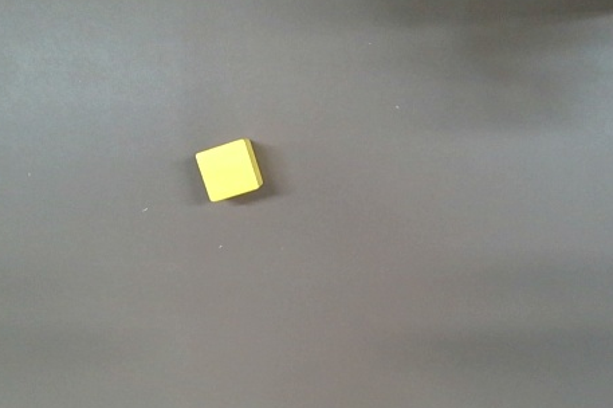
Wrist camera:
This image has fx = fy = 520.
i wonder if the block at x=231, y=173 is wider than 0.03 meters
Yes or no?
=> yes
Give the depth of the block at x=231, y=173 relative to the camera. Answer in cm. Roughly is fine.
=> It's 50 centimeters away.
